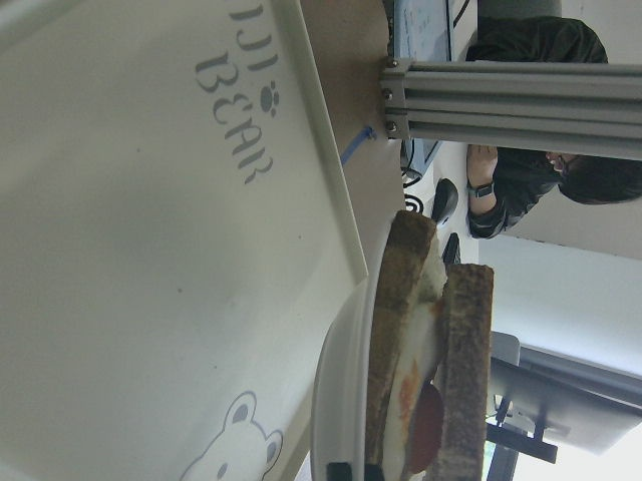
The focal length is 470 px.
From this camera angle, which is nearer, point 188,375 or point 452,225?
point 188,375

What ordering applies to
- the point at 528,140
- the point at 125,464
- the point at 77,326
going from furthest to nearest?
the point at 528,140 → the point at 125,464 → the point at 77,326

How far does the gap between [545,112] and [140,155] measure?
30.2cm

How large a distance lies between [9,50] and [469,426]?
20.8 cm

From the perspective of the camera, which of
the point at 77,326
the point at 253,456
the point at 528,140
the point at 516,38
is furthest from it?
the point at 516,38

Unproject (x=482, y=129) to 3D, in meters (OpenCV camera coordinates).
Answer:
(0.137, -0.097, 0.400)

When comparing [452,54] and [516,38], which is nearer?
[452,54]

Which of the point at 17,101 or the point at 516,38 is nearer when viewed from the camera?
the point at 17,101

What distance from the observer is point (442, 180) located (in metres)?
1.002

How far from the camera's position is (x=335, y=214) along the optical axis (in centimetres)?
38.8

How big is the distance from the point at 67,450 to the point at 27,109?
145 mm

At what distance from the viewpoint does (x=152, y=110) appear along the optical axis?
0.216 m

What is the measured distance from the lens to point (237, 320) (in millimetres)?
300

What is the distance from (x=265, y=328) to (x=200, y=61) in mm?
181

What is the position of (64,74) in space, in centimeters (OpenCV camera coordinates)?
(-9.8, -6.4, 17.7)

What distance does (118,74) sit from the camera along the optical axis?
197 mm

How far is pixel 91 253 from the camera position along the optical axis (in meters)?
0.201

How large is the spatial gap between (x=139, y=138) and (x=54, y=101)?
41 mm

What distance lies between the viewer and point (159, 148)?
0.732ft

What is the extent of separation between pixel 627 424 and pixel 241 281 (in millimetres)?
933

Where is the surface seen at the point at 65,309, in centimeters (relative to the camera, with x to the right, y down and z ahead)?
(-10.6, 2.7, 19.4)

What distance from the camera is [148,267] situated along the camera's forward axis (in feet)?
0.756

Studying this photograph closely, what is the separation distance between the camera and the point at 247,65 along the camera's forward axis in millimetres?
265
